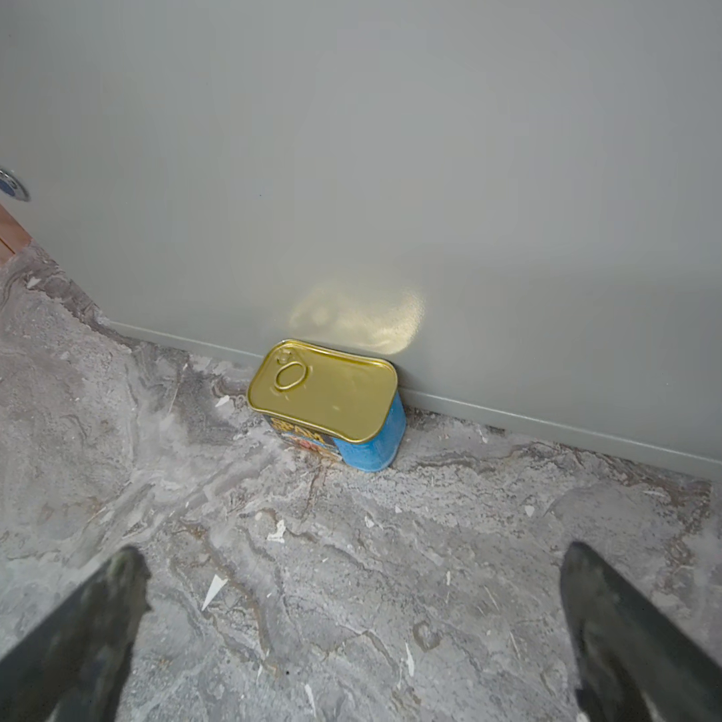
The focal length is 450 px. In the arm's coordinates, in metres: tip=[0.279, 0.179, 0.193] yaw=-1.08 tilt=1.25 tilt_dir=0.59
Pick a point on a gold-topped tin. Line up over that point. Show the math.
Gold-topped tin: pixel (328, 390)
Where the gripper would land: (447, 685)
Offset right in the picture: about -0.049 m
Offset up in the picture: about 0.138 m
Picture right, in the arm's axes = (cos(yaw), sin(yaw)) = (cos(-1.08), sin(-1.08)) = (0.471, -0.882)
Picture up, in the arm's axes = (-sin(yaw), cos(yaw)) = (0.882, 0.471)
Move = offset right * picture right + offset up * picture up = -0.049 * (0.471, -0.882) + 0.138 * (0.882, 0.471) = (0.099, 0.108) m
New position = tip + move = (0.279, 0.179) + (0.099, 0.108) = (0.378, 0.287) m
Distance to move = sqrt(0.099^2 + 0.108^2) = 0.147 m
Lined up before moving (within 0.02 m)? 0.147 >= 0.02, so no
